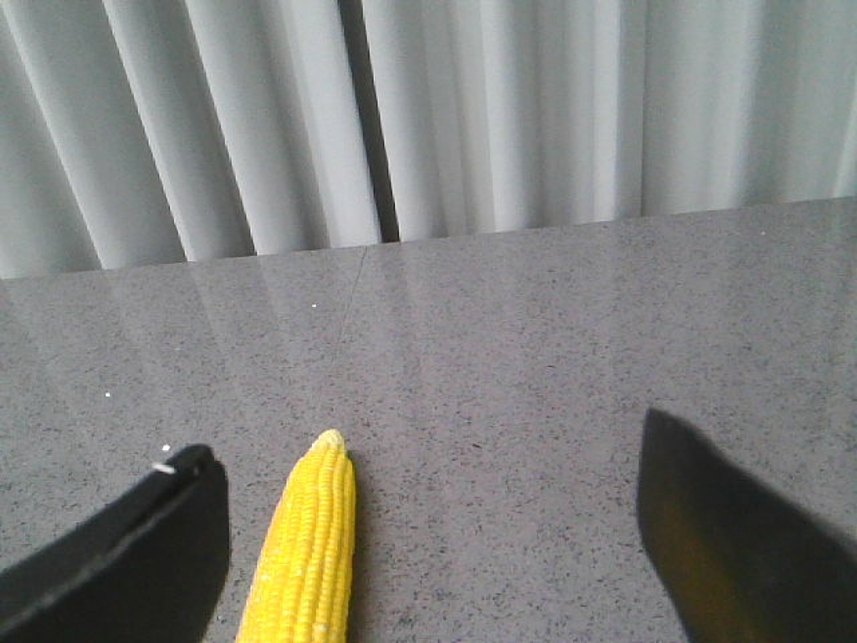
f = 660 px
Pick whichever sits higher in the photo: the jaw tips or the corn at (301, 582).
In the photo, the jaw tips appear higher than the corn at (301, 582).

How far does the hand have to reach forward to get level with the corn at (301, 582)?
0.154 meters ahead.

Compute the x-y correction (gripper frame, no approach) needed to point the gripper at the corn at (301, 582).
The gripper should go 0.063 meters left and 0.166 meters down.

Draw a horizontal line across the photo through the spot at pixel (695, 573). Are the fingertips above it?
Yes.

